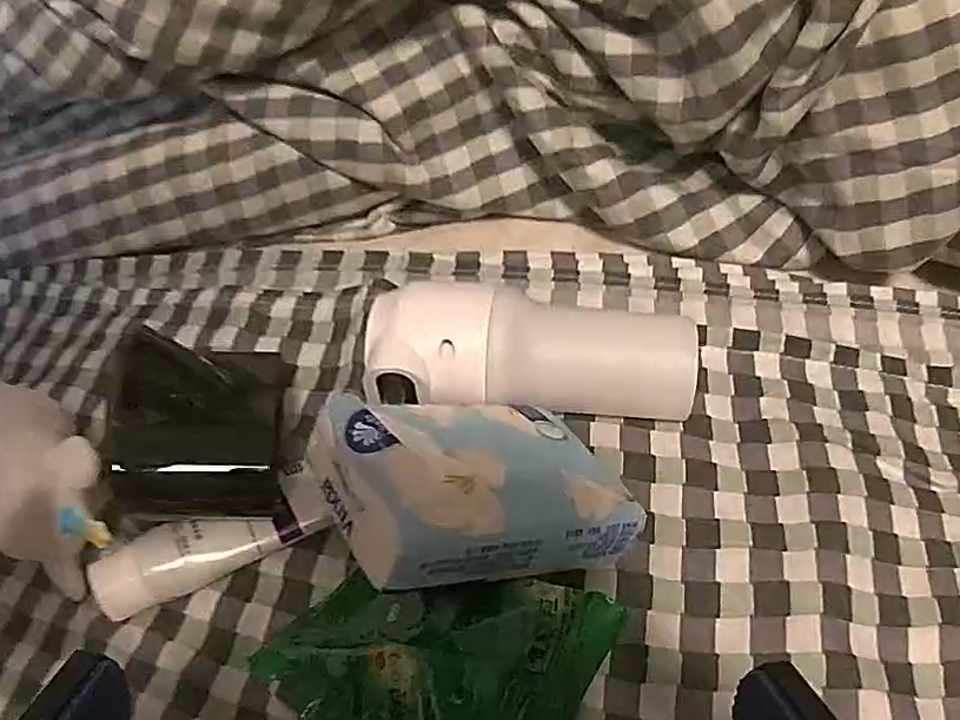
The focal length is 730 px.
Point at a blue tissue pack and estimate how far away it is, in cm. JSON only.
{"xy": [432, 491], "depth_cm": 15.6}
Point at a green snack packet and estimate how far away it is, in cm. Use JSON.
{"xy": [451, 693], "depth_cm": 15.4}
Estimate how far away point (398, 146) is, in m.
0.277
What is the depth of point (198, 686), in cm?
18.4
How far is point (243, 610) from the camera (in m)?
0.199
